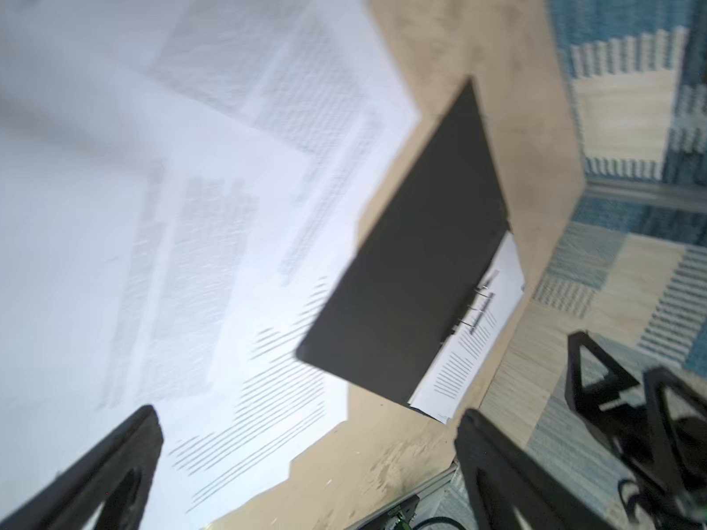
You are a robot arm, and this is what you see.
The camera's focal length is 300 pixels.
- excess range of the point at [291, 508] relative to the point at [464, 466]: 25 cm.
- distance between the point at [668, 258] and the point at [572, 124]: 35 cm.
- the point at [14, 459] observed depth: 14 cm.
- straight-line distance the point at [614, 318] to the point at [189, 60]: 88 cm.
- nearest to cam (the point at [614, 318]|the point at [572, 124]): The point at [572, 124].
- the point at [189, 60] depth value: 14 cm.
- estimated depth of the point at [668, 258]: 69 cm.
